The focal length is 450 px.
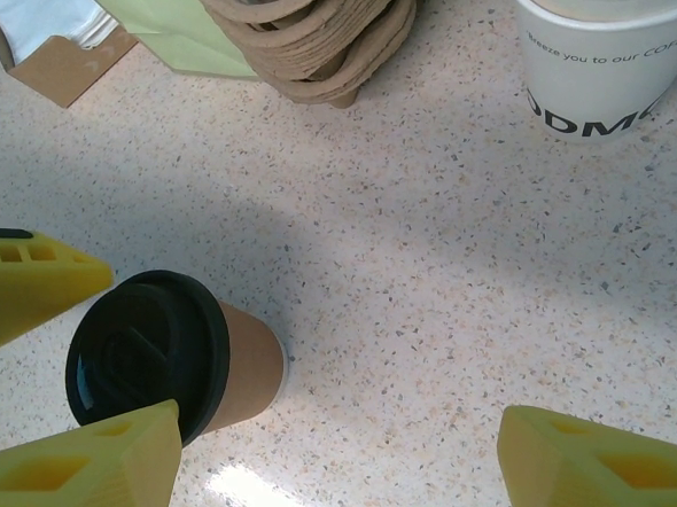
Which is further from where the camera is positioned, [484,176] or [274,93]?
[274,93]

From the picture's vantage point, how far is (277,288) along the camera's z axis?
30.2cm

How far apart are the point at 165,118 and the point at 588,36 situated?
33.0 centimetres

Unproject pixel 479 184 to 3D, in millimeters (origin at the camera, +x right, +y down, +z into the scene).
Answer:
(84, -42, 271)

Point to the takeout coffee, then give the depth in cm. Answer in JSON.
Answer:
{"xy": [181, 366], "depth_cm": 18.6}

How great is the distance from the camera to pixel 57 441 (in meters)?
0.07

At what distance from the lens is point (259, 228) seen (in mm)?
320

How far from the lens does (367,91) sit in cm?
31.8

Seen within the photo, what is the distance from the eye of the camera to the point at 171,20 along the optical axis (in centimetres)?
31.1

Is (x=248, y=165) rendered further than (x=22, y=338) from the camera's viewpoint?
No

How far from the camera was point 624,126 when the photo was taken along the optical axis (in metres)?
0.23

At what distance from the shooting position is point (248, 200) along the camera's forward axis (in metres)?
0.33

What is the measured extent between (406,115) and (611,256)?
150 mm

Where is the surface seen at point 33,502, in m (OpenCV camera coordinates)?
(-0.039, 0.032, 0.056)

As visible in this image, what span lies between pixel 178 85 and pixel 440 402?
1.103 ft

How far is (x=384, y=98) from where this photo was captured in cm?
31.1

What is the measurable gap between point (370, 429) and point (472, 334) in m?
0.08

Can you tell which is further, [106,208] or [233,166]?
[106,208]
